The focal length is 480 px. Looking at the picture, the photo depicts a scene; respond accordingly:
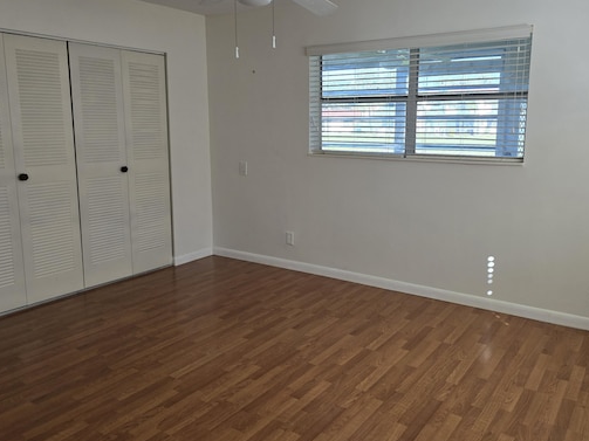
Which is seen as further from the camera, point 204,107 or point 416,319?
point 204,107

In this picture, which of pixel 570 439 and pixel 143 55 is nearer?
pixel 570 439

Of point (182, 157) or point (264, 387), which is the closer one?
point (264, 387)

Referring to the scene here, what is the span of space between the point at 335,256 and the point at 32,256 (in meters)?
2.45

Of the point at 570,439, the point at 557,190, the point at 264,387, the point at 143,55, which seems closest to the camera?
the point at 570,439

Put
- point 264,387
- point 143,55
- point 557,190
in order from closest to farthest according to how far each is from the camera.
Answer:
1. point 264,387
2. point 557,190
3. point 143,55

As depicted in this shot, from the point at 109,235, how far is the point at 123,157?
27.5 inches

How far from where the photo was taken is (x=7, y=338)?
3.33m

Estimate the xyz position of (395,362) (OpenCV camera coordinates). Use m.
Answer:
(0.61, 0.85, 2.89)

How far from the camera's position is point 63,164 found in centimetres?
388

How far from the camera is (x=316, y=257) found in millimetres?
4515

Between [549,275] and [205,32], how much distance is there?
3.83 meters

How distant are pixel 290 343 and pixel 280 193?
5.96 ft

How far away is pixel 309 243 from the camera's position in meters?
4.53

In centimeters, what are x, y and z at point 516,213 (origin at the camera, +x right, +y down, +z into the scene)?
(162, -5, 338)

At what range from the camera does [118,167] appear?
14.0 feet

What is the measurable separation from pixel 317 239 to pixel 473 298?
1484 millimetres

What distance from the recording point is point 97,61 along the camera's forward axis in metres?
3.99

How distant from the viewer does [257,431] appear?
2302mm

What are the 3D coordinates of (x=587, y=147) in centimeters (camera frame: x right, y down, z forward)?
(194, -48, 304)

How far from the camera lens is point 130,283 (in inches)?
172

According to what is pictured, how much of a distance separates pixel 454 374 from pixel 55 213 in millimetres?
3167

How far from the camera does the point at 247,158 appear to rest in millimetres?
4777
